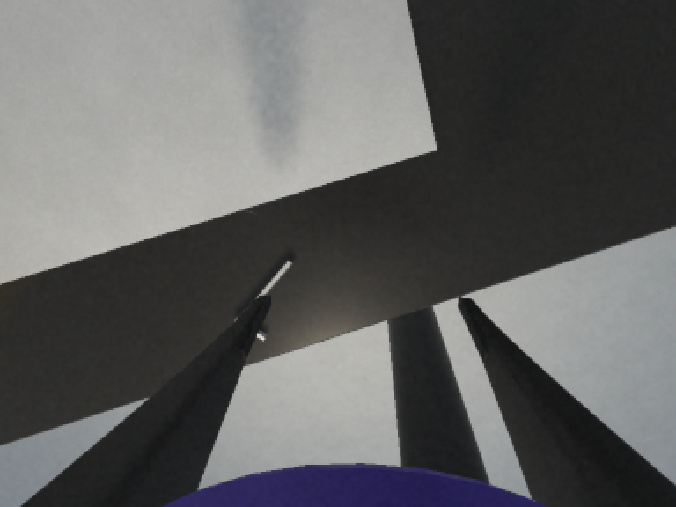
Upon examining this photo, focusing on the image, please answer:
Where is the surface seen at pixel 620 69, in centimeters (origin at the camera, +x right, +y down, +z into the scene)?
(10.6, -6.9, 13.2)

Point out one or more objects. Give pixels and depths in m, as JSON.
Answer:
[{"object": "hex key", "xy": [270, 286], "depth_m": 0.174}]

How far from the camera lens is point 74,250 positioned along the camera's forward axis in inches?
7.00

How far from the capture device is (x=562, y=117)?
0.139m

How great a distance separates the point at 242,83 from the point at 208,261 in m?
0.081

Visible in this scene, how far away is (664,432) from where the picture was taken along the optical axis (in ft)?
3.904

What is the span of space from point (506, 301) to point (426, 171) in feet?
3.370

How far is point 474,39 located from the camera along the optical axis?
13.2 centimetres

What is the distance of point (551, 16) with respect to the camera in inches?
5.03

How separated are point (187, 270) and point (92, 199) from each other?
0.050 m

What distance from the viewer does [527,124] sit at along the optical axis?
0.463ft

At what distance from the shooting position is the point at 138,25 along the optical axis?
13.9 centimetres

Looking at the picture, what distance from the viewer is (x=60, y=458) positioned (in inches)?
57.71

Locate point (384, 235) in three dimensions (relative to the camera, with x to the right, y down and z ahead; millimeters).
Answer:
(22, -8, 164)
